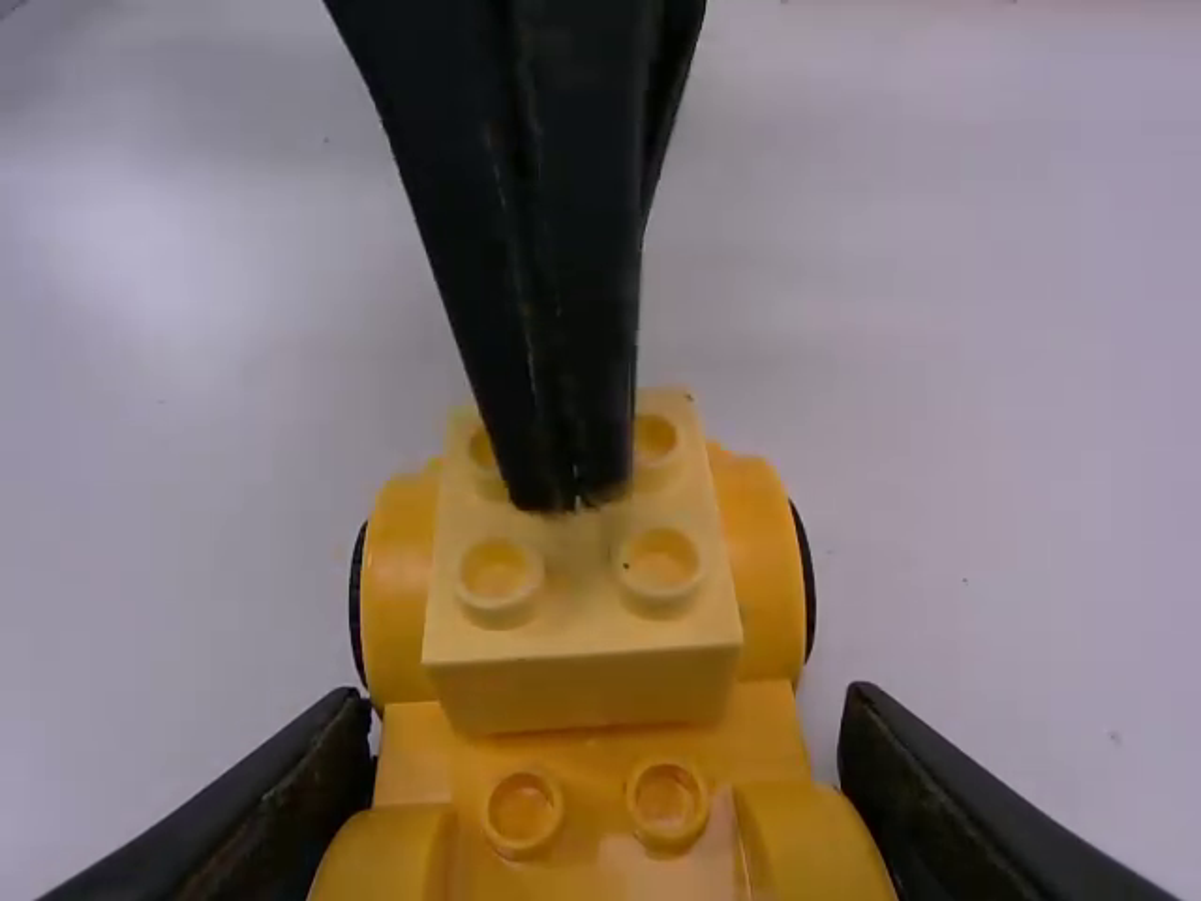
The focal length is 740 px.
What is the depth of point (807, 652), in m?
0.100
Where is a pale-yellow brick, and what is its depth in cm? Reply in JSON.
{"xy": [592, 691], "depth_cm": 7.8}
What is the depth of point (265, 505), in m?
0.136
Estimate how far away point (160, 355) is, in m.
0.163
